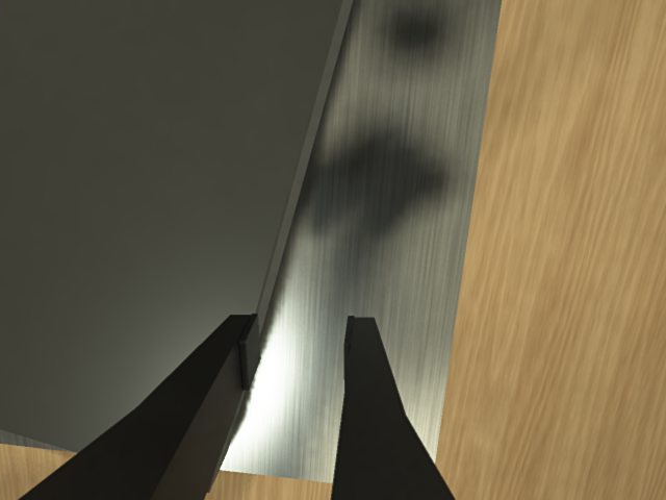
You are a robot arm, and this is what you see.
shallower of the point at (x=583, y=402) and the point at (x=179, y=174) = the point at (x=179, y=174)
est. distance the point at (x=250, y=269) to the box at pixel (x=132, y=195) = 4.5cm
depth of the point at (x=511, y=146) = 20.1cm
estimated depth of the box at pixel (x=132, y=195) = 19.6cm
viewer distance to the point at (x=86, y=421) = 23.0cm
